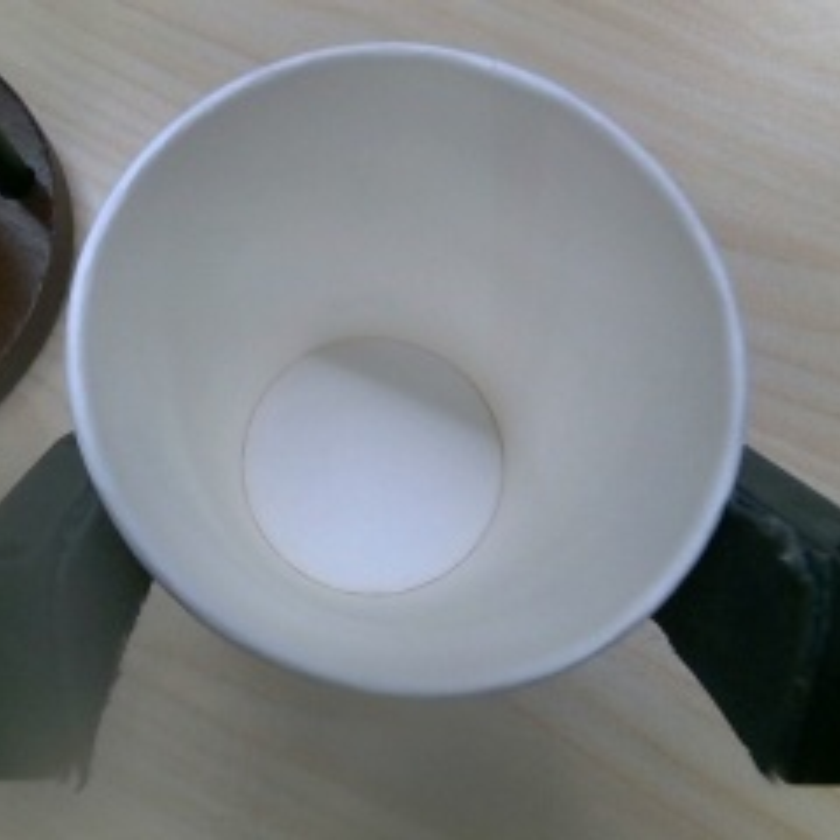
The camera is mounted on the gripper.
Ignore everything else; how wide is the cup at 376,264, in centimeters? 6.2
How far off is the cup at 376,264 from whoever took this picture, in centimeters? 10.4
